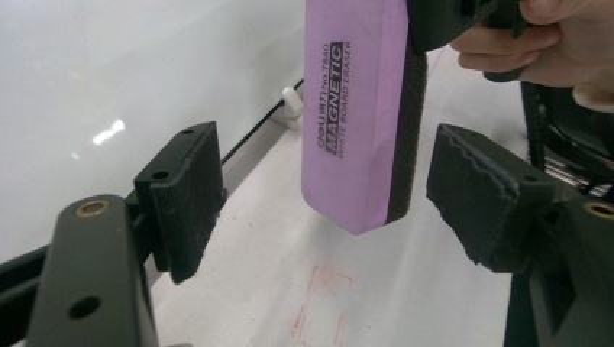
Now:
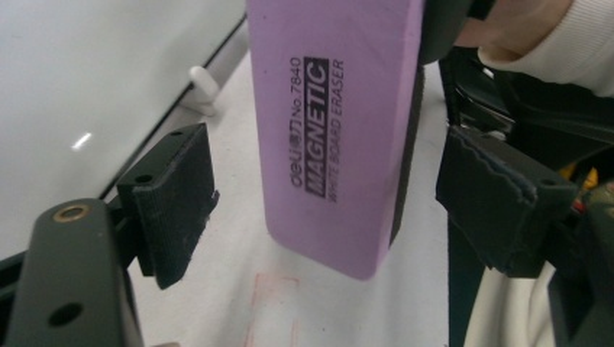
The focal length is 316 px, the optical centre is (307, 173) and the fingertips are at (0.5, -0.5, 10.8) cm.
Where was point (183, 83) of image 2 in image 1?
[276, 100]
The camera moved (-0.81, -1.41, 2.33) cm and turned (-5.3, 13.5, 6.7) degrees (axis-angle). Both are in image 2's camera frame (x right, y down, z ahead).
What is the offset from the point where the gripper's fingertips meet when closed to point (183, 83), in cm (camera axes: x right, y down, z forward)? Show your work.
Same point in image 1: (276, 100)
Lens distortion: small, but there's too little parallax to triangulate reliably
Estimated depth ≈ 19.1 cm
Right of the camera = (x − centre x) × depth / focal length = (183 − 307) × 19.1 / 316 = -7.5 cm
Down from the camera = (y − centre y) × depth / focal length = (83 − 173) × 19.1 / 316 = -5.4 cm
Offset = (right, down, depth) − fingertips = (-7.5, -5.4, 19.1) − (0.5, -0.5, 10.8) = (-8.0, -4.9, 8.3) cm
Between the fingers? no
